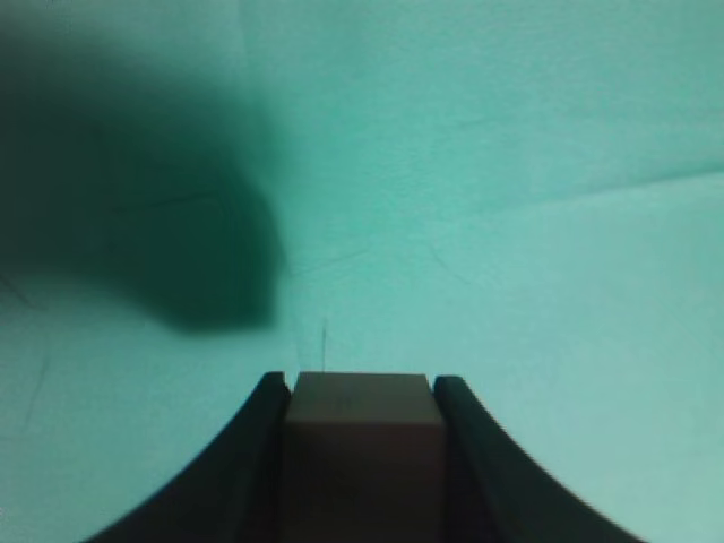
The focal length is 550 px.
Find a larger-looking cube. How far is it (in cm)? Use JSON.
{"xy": [363, 474], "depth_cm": 9.6}
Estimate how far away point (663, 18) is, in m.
0.204
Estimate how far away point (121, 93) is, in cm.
17.5
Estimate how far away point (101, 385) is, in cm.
17.9
